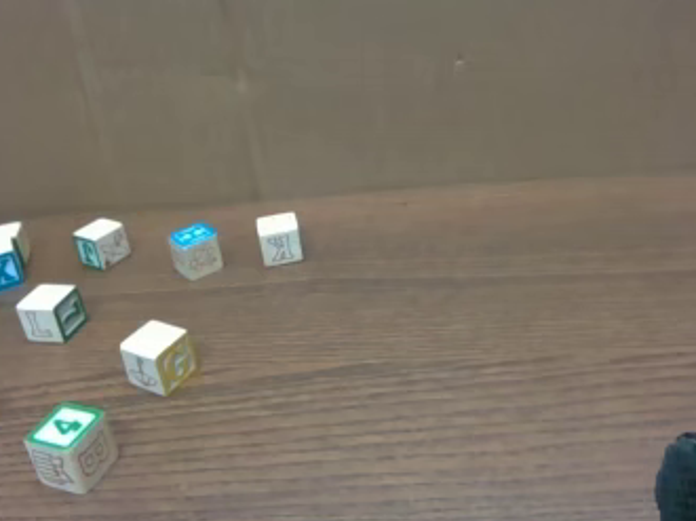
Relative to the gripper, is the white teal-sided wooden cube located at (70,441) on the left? Yes
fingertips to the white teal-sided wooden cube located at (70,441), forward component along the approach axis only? 18.6 cm
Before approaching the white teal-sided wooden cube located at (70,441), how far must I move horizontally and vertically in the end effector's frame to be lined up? Left: 13.0 cm / down: 16.8 cm
